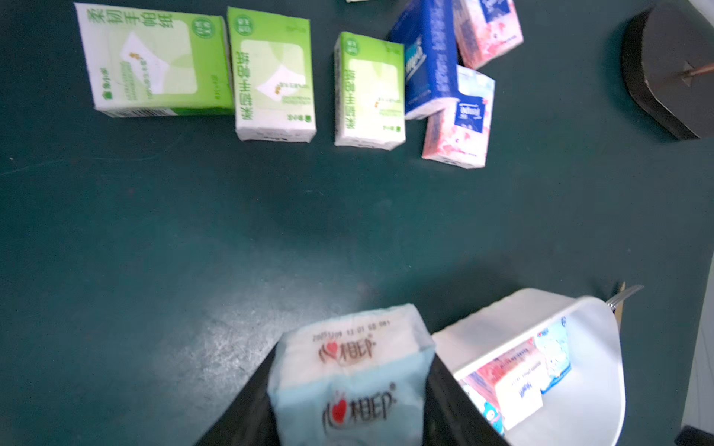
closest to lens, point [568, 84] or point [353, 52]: Point [353, 52]
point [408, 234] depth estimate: 23.3 centimetres
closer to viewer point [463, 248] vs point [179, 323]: Point [179, 323]
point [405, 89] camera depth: 20.3 centimetres
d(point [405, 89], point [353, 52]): 4.9 centimetres
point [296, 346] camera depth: 7.4 centimetres
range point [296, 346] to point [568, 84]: 38.2 centimetres
